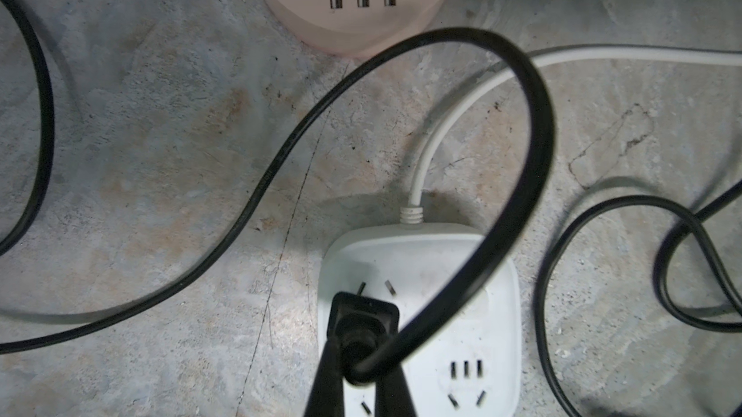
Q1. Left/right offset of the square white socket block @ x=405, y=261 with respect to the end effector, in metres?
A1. 0.021m right

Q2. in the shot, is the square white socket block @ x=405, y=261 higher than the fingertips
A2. yes

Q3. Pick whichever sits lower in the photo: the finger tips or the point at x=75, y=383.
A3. the point at x=75, y=383

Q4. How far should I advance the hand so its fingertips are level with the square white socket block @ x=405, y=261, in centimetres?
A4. 4.4cm

